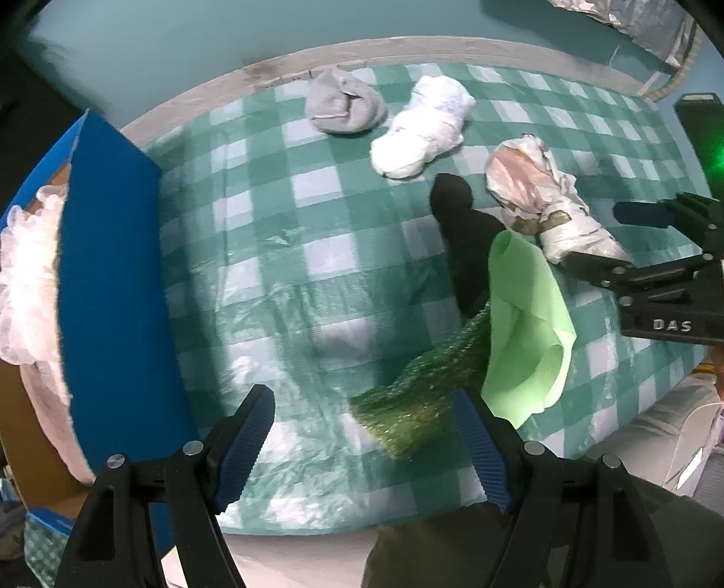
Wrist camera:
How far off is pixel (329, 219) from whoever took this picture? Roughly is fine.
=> I'd estimate 0.20 metres.
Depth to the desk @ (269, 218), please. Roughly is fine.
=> Approximately 0.21 metres.
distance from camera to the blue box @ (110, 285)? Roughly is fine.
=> I'd say 0.14 metres.
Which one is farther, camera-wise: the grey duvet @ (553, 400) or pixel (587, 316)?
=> This photo doesn't show any grey duvet.
